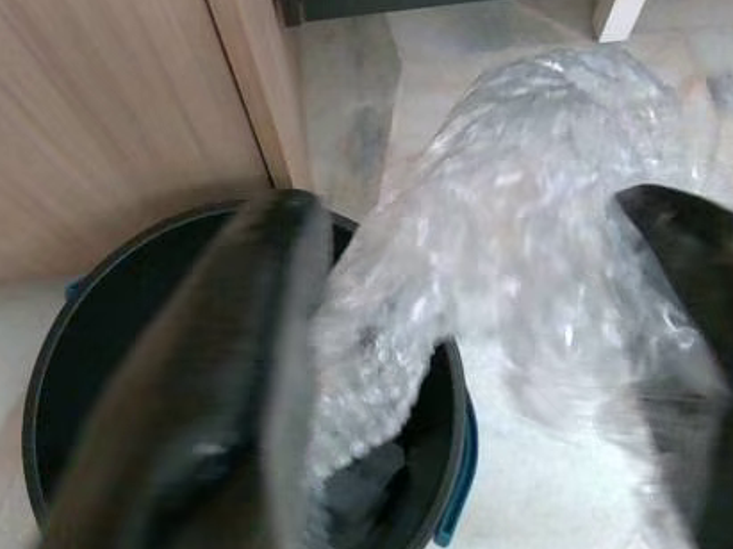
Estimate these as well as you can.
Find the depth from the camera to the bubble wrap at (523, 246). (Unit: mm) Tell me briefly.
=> Depth: 110 mm.
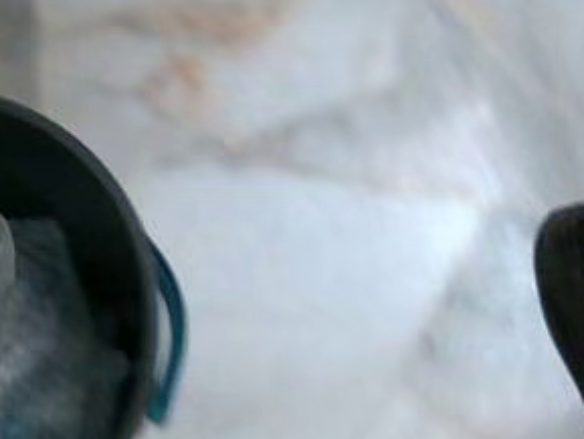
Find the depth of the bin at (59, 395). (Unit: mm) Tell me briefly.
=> Depth: 627 mm.
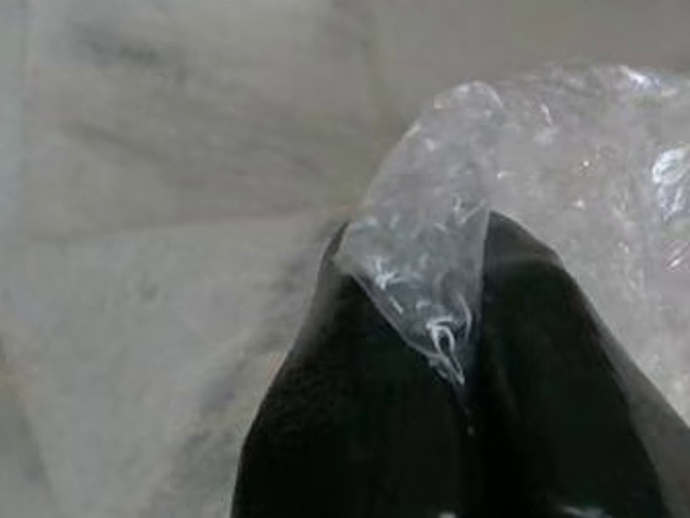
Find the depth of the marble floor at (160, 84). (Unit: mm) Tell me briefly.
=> Depth: 731 mm.
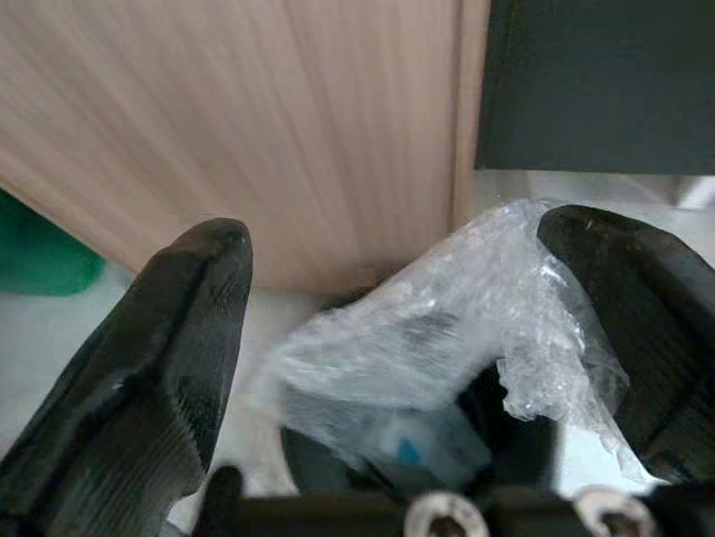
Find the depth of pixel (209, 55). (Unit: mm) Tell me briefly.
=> Depth: 312 mm.
